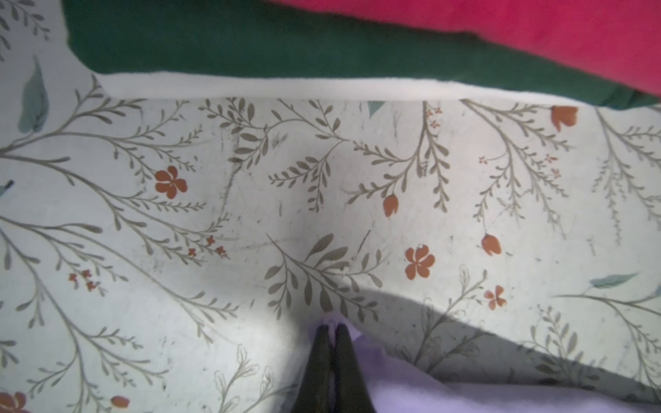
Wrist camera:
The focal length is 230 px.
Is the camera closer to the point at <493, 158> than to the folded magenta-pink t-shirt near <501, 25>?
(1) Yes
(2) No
2
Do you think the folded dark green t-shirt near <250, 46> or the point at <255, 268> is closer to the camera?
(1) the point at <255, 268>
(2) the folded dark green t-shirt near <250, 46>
2
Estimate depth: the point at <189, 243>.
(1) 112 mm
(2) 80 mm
1
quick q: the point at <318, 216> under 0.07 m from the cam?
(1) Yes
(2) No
2
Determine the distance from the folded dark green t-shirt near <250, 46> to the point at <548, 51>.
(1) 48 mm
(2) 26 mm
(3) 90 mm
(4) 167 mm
3
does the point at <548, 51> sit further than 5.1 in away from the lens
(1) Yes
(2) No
2
